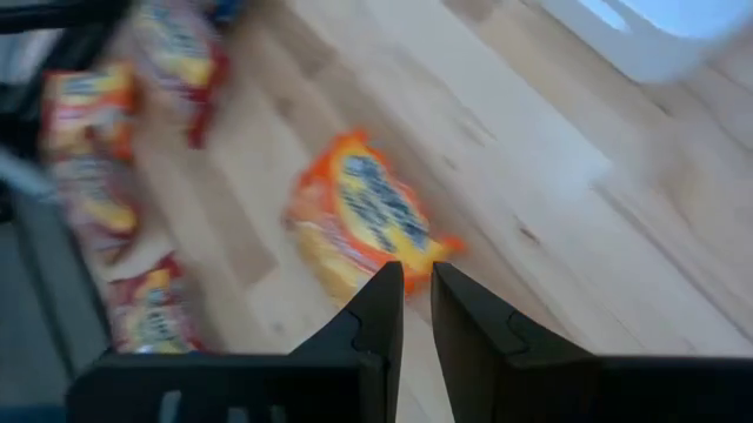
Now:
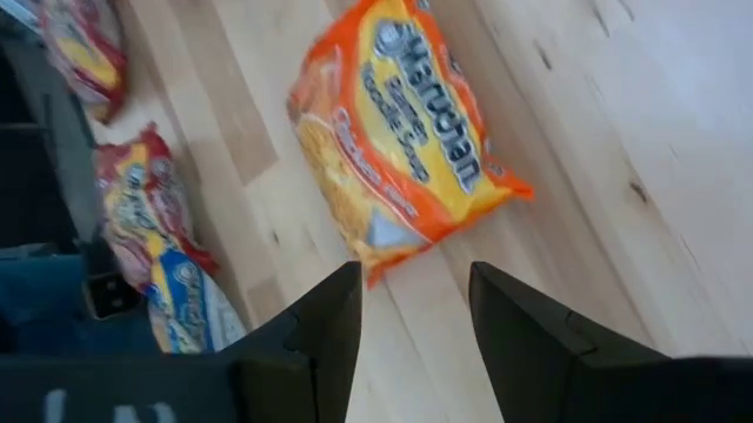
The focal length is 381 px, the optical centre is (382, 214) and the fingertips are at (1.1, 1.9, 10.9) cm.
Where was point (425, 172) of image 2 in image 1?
[392, 246]
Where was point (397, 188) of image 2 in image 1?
[375, 261]
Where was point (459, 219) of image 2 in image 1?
[420, 272]
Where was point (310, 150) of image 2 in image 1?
[307, 248]
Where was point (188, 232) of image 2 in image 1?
[200, 339]
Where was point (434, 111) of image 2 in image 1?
[392, 206]
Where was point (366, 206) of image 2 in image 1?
[354, 279]
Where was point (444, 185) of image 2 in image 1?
[406, 251]
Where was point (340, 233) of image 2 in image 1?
[334, 305]
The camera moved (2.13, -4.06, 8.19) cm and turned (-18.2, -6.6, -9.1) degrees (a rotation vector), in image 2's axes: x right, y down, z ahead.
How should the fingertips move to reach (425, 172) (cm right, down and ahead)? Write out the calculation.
Same point in image 1: (392, 246)
Lens distortion: small
With the camera's turn undone = (392, 246) rotated by (18.2, 6.6, 9.1) degrees = (442, 128)
Shift in y = 128 - 172 = -44 px
Pixels from centre = 128 - 214 = -86 px
Depth = (focal length * move down - pixels from centre * move ahead) / shift = (381 * (-4.06) - (-86) * 8.19) / (-44) = (-1546.86 - (-704.34)) / (-44) = -842.52 / (-44) = 19.1 cm
Right of the camera = (x - centre x) * depth / focal length = (425 - 382) * 19.1 / 381 = 2.2 cm
Down from the camera = (y - centre y) * depth / focal length = (172 - 214) * 19.1 / 381 = -2.1 cm
From the fingertips = (right, down, depth) - fingertips = (2.2, -2.1, 19.1) - (1.1, 1.9, 10.9) = (1.1, -4.0, 8.2) cm
Is that point where the fingertips would close? no
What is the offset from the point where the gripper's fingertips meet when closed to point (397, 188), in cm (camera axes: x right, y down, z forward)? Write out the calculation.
Same point in image 1: (375, 261)
Lens distortion: small
With the camera's turn undone = (375, 261) rotated by (18.2, 6.6, 9.1) degrees = (422, 141)
Shift in y = 141 - 188 = -47 px
Pixels from centre = 141 - 214 = -73 px
Depth = (focal length * move down - pixels from centre * move ahead) / shift = (381 * (-4.06) - (-73) * 8.19) / (-47) = (-1546.86 - (-597.87)) / (-47) = -948.99 / (-47) = 20.2 cm
Right of the camera = (x - centre x) * depth / focal length = (397 - 382) * 20.2 / 381 = 0.8 cm
Down from the camera = (y - centre y) * depth / focal length = (188 - 214) * 20.2 / 381 = -1.4 cm
From the fingertips = (right, down, depth) - fingertips = (0.8, -1.4, 20.2) - (1.1, 1.9, 10.9) = (-0.3, -3.3, 9.3) cm
Is that point where the fingertips would close? no
